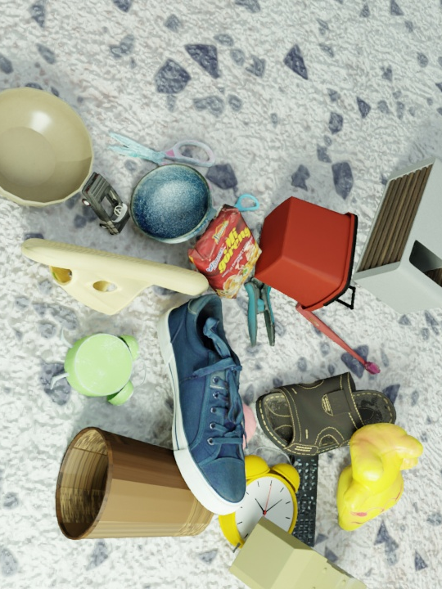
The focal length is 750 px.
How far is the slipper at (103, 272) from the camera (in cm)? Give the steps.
Opposite edges: (21, 249), (208, 288)
True size parallel to the image plane ≈ 24.9 cm
Apparent size = √((208 - 21)² + (288 - 249)²) = 191 px
Depth = focal length · true size / apparent size = 750 · 24.9 / 191 = 97.8 cm
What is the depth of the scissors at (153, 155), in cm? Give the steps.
Opposite edges: (108, 146), (215, 157)
True size parallel to the image plane ≈ 15.6 cm
Apparent size = √((215 - 108)² + (157 - 146)²) = 108 px
Depth = focal length · true size / apparent size = 750 · 15.6 / 108 = 108.3 cm
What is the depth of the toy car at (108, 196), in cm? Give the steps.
Opposite edges: (86, 181), (123, 227)
True size parallel to the image plane ≈ 7.8 cm
Apparent size = √((123 - 86)² + (227 - 181)²) = 59 px
Depth = focal length · true size / apparent size = 750 · 7.8 / 59 = 99.2 cm
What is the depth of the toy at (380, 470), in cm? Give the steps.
Opposite edges: (396, 425), (344, 530)
True size parallel to the image plane ≈ 17.5 cm
Apparent size = √((396 - 344)² + (530 - 425)²) = 117 px
Depth = focal length · true size / apparent size = 750 · 17.5 / 117 = 112.2 cm
